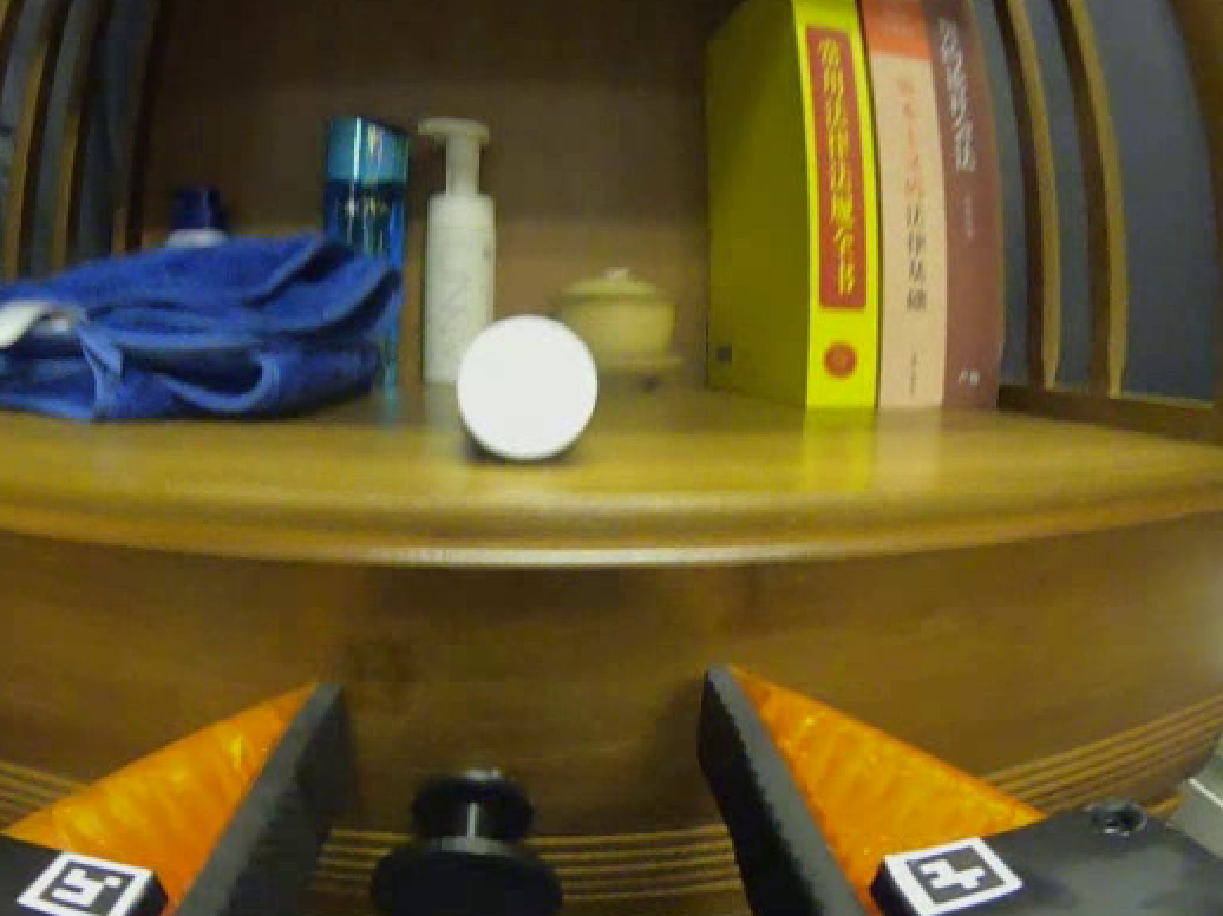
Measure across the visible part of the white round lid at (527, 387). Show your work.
Real size ~ 3.6 cm
Edges: (456, 387), (596, 387)
Size in pixels = 596 - 456 = 140 px
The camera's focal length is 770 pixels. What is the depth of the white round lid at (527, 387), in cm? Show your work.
Distance = focal length * real size / size in pixels = 770 * 3.6 / 140 = 19.8 cm
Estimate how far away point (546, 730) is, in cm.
15.7
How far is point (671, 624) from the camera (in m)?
0.157
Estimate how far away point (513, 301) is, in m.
0.485
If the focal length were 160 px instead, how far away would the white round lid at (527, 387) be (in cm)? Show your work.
Distance = focal length * real size / size in pixels = 160 * 3.6 / 140 = 4.1 cm
